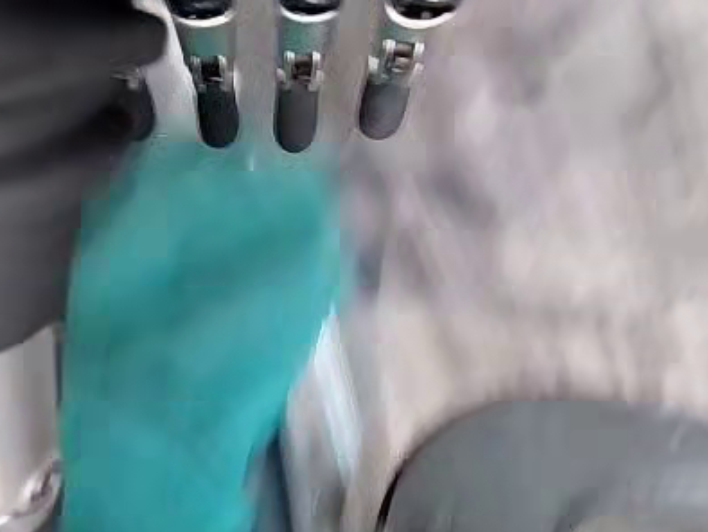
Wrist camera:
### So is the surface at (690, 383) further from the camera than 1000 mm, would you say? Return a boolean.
False

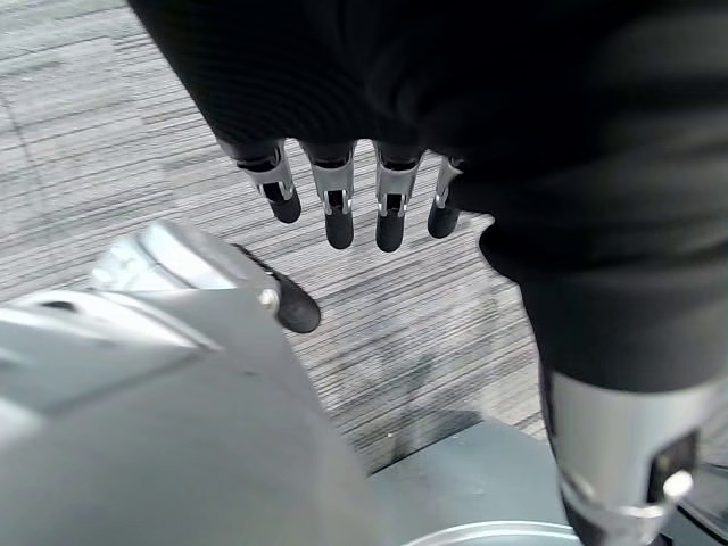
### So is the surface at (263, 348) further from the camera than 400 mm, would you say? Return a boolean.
False

